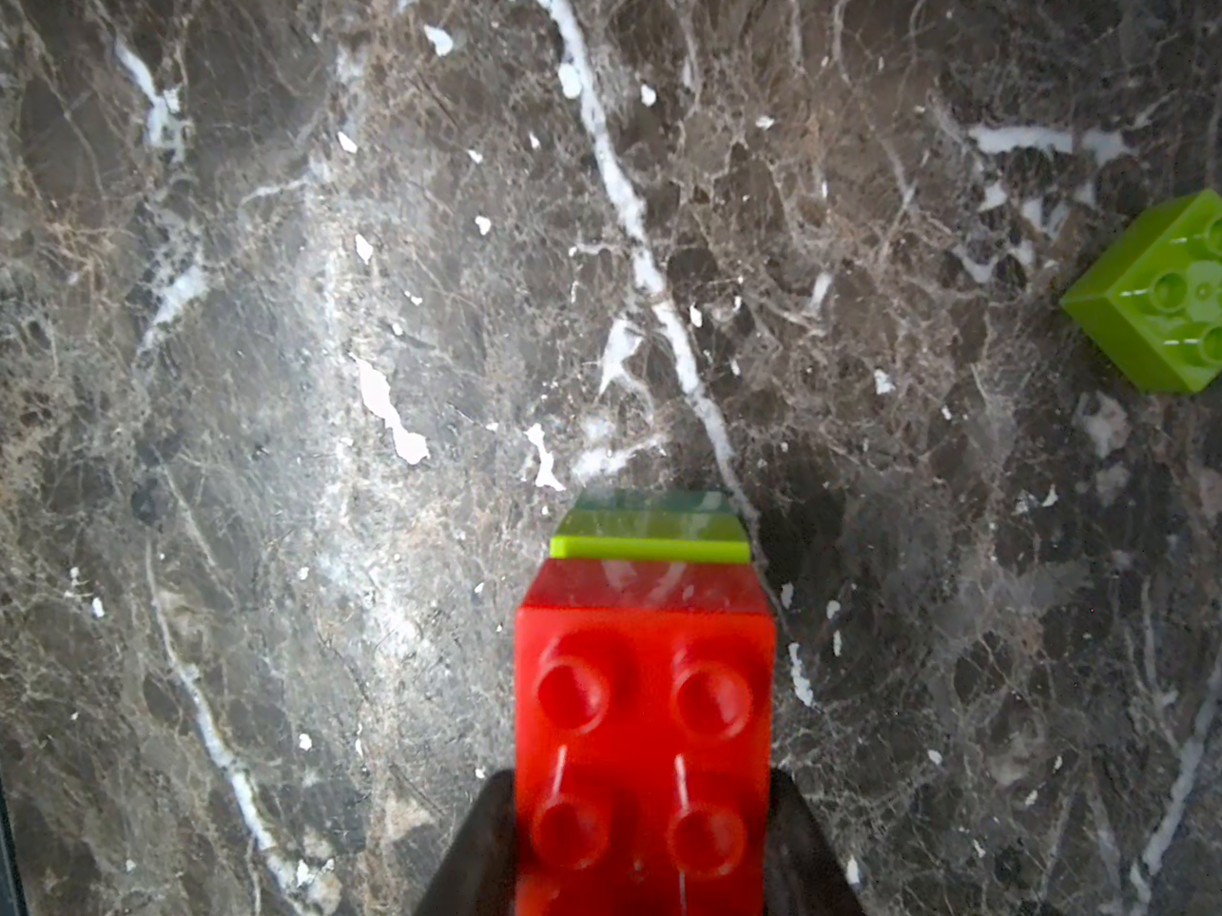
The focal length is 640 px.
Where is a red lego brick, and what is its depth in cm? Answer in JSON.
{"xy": [643, 645], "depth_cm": 7.6}
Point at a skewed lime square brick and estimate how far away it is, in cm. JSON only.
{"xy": [1188, 284], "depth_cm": 14.5}
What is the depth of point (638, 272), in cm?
17.2
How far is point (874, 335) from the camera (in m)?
0.171
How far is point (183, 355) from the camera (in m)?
0.181
